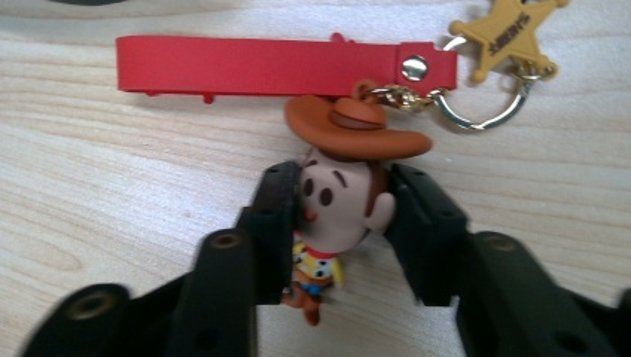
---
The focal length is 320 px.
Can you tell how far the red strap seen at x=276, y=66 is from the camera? 3.8 inches
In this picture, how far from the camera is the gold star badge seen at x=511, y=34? 3.7 inches
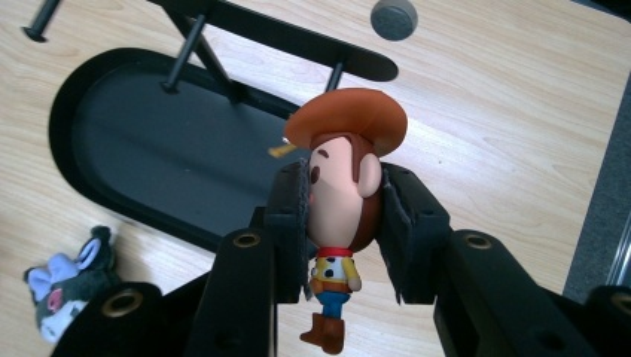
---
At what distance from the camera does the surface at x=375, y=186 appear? 3.6 inches
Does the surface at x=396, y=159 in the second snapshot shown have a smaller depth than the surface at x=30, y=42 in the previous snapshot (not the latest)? no
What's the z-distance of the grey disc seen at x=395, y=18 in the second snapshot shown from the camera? 13.0 inches
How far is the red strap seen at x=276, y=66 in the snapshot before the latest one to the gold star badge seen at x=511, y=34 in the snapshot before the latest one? 2.8 inches
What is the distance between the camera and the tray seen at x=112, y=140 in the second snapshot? 12.8 inches
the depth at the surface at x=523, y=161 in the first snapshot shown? 4.1 inches
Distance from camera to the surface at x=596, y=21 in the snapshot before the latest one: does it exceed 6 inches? no
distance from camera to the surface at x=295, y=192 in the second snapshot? 3.4 inches
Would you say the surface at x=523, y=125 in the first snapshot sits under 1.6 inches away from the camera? no
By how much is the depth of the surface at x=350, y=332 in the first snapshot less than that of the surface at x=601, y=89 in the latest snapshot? 8.6 inches
